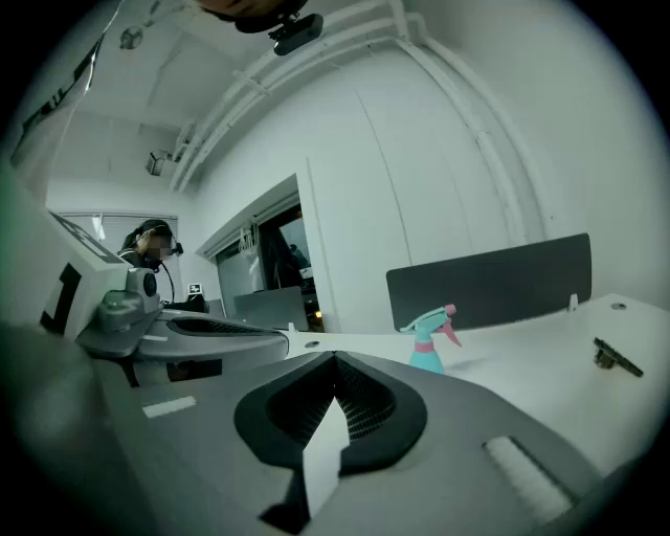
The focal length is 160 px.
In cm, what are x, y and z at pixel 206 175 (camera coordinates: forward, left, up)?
(148.9, 159.5, 114.4)

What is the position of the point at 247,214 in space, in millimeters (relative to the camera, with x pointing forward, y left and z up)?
(1258, 768, 467)

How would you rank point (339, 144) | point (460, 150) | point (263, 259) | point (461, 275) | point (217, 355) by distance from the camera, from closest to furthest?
point (217, 355)
point (461, 275)
point (460, 150)
point (339, 144)
point (263, 259)

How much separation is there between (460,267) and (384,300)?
44.9 cm

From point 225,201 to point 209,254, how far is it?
831 mm

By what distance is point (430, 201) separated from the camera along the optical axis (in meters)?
0.68

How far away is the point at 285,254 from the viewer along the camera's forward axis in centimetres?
152.7

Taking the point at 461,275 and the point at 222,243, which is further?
the point at 222,243

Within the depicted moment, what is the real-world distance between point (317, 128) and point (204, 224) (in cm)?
163.7

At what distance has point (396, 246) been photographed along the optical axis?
0.78 metres

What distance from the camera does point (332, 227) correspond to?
0.91 metres

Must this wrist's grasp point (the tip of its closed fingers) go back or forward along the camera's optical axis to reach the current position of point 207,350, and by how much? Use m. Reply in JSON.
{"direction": "back", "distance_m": 0.045}

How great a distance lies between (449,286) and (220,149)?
2416 millimetres

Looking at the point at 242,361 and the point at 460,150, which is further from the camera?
the point at 460,150

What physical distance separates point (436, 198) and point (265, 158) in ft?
4.12

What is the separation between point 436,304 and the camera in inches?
19.48

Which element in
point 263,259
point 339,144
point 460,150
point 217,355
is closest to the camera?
point 217,355

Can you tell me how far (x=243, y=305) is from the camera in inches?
41.85

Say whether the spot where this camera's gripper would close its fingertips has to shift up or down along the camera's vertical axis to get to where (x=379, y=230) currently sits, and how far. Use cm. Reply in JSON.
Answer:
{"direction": "up", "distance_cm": 24.2}

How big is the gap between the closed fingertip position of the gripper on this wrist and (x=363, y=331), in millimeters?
874

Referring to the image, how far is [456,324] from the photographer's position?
46.0 centimetres

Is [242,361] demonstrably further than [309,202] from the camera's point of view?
No

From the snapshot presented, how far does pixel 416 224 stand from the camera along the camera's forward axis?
725 millimetres

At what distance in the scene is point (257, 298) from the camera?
975mm

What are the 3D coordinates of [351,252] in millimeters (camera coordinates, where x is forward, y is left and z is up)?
(878, -93, 79)

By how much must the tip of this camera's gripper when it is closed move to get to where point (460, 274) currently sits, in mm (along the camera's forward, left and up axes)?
(340, -426, 27)

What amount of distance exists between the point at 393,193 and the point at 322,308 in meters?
0.78
